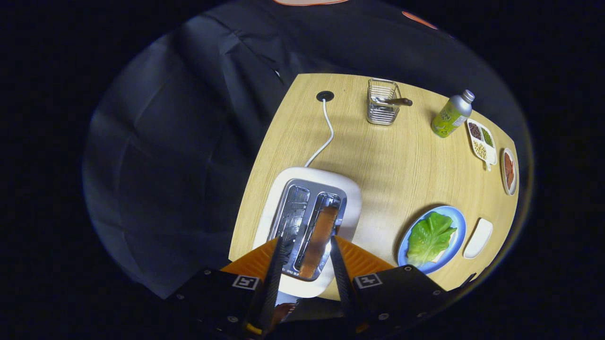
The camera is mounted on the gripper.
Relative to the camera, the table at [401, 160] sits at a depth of three hundred twenty-eight millimetres.
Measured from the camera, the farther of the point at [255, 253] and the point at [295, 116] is the point at [295, 116].
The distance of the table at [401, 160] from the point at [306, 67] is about seven hundred twenty-five millimetres.
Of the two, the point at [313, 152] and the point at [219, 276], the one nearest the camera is the point at [219, 276].
